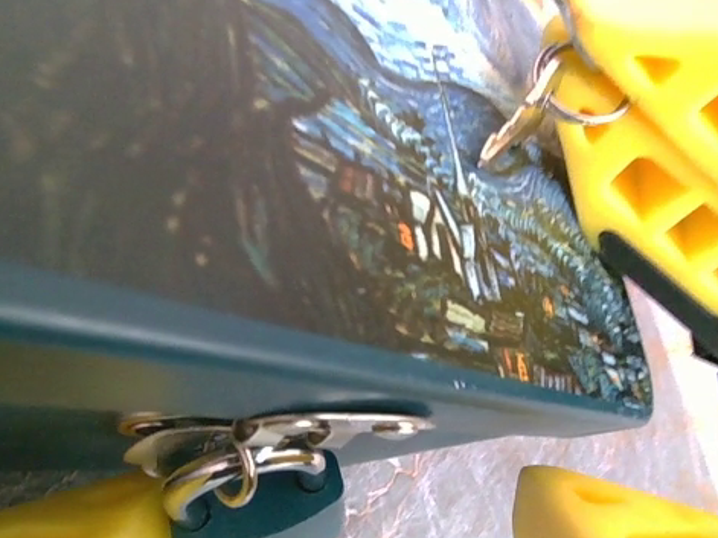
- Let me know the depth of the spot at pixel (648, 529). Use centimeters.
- Somewhere near 7.1 cm.
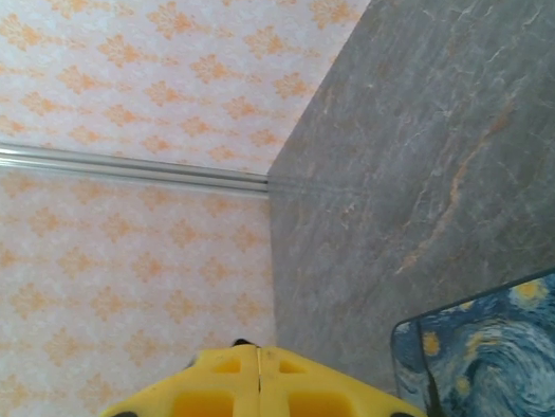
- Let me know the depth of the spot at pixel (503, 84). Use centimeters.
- Somewhere near 29.2 cm.
